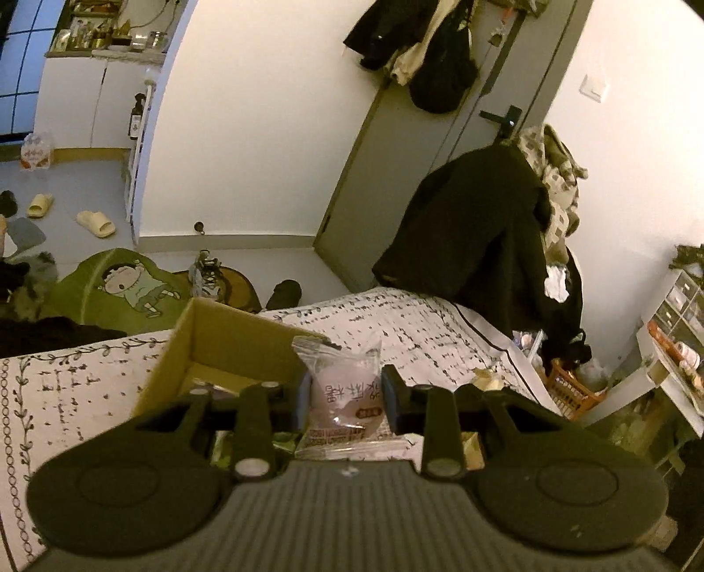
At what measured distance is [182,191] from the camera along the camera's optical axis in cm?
110.4

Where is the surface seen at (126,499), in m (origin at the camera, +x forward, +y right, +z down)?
(0.041, -0.041, 0.038)

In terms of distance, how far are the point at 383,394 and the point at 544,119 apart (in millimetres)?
1112

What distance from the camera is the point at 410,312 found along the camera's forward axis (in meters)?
0.584

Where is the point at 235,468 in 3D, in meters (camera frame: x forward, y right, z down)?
(0.057, -0.023, 0.036)

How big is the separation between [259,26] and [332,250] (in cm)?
108.9

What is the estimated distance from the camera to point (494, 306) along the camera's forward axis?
577mm

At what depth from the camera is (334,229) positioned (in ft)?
5.235

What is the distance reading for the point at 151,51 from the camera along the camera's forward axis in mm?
1521

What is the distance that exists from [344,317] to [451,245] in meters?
0.250

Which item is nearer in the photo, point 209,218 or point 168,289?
point 168,289

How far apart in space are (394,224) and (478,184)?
76.7 centimetres

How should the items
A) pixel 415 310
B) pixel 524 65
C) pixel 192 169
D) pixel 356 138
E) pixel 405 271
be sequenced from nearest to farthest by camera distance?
pixel 415 310
pixel 405 271
pixel 524 65
pixel 192 169
pixel 356 138

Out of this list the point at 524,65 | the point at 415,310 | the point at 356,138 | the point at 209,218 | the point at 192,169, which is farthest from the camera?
the point at 356,138

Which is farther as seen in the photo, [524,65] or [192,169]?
[192,169]

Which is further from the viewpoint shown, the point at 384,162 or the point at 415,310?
the point at 384,162

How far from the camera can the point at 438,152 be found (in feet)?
3.746

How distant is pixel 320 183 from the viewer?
1.483m

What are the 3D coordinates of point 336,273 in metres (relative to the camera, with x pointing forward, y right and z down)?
(1.582, -0.060, -0.095)

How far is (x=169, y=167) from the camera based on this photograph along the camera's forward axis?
1.008 meters

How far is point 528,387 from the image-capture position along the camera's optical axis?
538mm

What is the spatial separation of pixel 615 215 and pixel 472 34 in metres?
0.877

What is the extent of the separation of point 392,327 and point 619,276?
0.744 m
